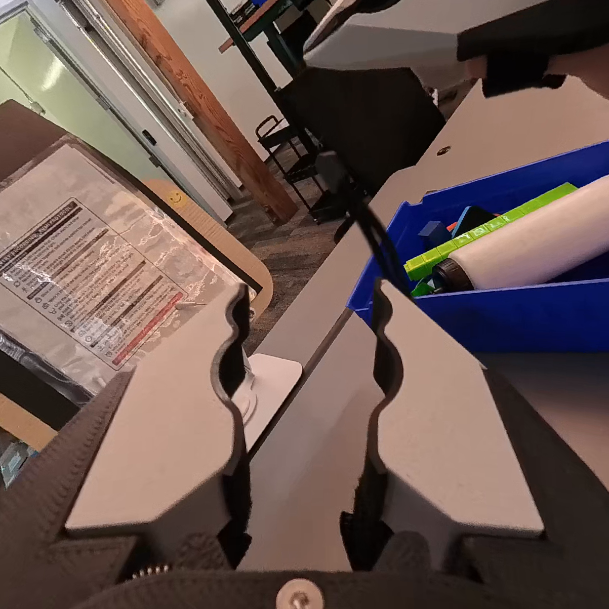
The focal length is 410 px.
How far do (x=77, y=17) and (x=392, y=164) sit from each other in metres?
4.58

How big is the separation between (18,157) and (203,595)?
61.2 centimetres

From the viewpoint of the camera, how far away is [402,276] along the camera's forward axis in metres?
0.27

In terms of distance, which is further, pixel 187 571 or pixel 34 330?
pixel 34 330

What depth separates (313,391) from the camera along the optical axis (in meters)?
0.57

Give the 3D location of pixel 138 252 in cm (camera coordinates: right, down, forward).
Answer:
(-20.6, -6.2, 51.7)

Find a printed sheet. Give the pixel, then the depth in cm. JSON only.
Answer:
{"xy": [64, 256], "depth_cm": 48.4}

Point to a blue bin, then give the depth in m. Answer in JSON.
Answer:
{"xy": [564, 319], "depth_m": 0.354}

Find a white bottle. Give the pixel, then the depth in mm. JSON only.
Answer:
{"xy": [553, 240], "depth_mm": 398}

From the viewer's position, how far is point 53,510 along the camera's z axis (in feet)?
0.21

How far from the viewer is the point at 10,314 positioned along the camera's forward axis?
0.45 m

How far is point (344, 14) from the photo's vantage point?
170 millimetres

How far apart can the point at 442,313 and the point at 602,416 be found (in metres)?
0.16

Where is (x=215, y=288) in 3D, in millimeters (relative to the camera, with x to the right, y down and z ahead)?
(-117, -18, 543)

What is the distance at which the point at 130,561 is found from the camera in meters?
0.06

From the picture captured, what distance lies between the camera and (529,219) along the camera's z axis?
1.358 feet

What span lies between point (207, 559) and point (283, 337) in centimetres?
67.1

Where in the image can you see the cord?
(358, 214)

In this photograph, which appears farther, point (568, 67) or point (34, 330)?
point (34, 330)

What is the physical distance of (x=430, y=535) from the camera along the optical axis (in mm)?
63
